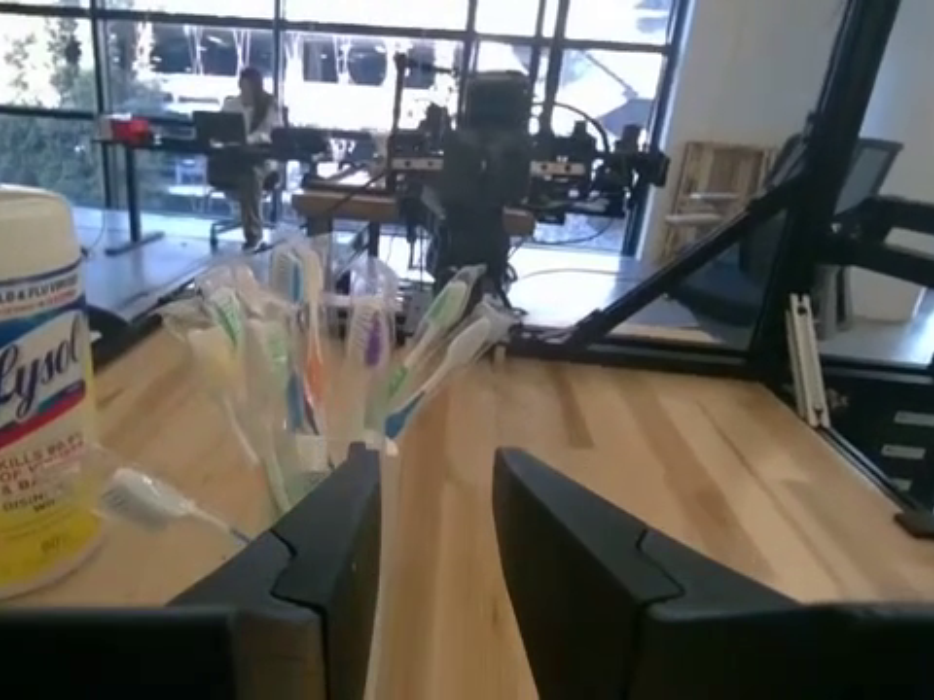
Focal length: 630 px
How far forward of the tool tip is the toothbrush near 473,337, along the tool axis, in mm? 240 mm along the approach axis.
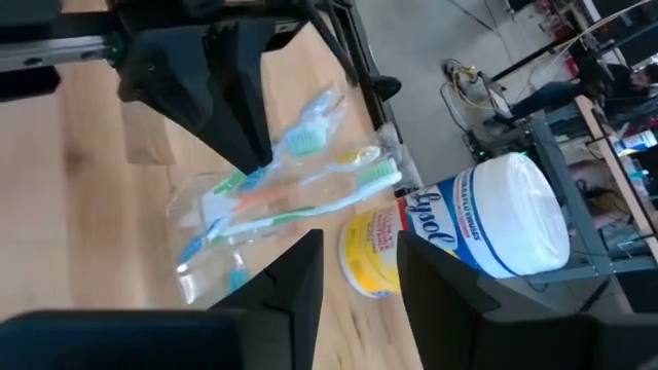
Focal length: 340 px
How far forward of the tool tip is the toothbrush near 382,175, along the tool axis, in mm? 106 mm along the approach axis.
